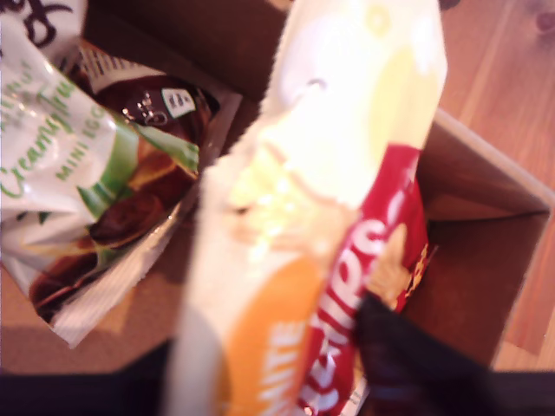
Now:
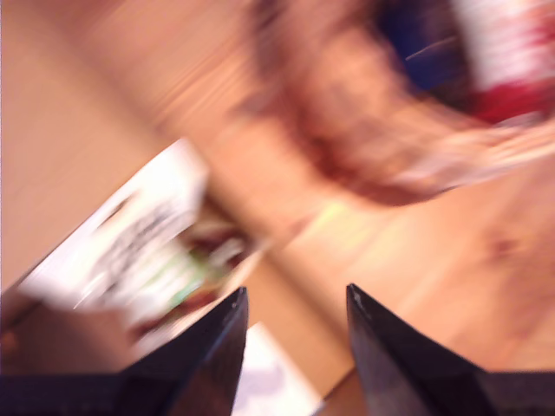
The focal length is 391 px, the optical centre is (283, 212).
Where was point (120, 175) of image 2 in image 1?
out of view
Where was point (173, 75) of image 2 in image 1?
out of view
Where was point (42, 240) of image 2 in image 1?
out of view
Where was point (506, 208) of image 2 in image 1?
out of view
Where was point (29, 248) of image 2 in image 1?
out of view
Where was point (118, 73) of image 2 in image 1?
out of view
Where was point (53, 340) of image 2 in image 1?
out of view
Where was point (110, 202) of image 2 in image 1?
out of view
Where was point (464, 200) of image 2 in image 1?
out of view
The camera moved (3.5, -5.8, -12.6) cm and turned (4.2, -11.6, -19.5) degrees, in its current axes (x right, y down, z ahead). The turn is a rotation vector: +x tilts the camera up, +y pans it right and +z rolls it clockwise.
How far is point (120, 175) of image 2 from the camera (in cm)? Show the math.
Same point in image 1: out of view, so can't triangulate
Estimated depth ≈ 23.1 cm
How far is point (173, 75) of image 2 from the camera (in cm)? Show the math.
Same point in image 1: out of view, so can't triangulate
Estimated depth ≈ 31.1 cm
